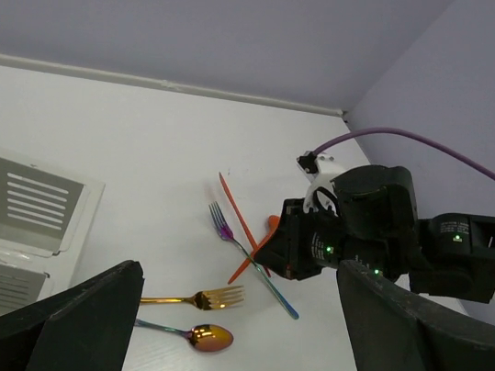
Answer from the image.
Query: Which one is the hand closer to, the blue fork at pixel (223, 230) or the gold fork at pixel (217, 298)?
Result: gold fork
Query: Where does the orange stick at pixel (225, 185) sit, left or right, with respect to the gripper?
Result: left
Query: How far does the orange stick at pixel (225, 185) lie from the point of view of this shot? I need it in inches. Digits only.
Result: 23.2
